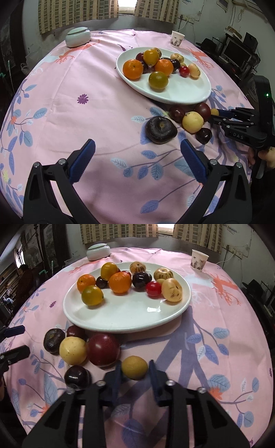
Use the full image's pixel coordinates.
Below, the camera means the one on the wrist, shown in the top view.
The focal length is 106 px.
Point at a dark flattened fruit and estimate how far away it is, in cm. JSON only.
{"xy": [160, 129], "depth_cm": 14.9}
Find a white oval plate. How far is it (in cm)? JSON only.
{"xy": [185, 93], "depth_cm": 23.0}
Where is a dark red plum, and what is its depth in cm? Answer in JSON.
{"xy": [202, 109], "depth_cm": 17.0}
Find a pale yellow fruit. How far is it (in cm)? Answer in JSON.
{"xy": [192, 121], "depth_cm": 15.0}
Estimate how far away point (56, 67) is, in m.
0.257
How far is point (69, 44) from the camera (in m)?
0.357
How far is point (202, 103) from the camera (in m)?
0.177
